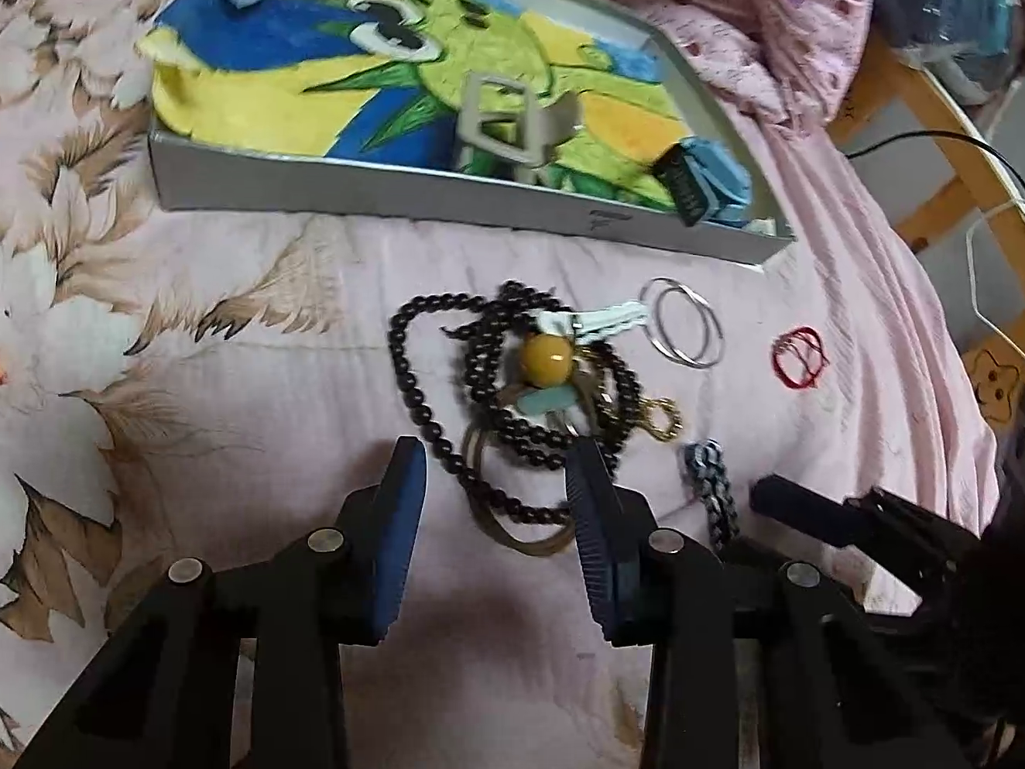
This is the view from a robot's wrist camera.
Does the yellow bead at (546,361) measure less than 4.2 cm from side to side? Yes.
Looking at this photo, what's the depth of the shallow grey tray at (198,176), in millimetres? 132 mm.
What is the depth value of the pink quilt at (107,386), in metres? 0.105 m.
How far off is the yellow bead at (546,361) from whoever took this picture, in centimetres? 15.6 cm.
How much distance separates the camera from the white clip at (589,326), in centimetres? 17.9 cm.
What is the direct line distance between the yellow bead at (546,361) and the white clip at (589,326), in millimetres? 32 mm.
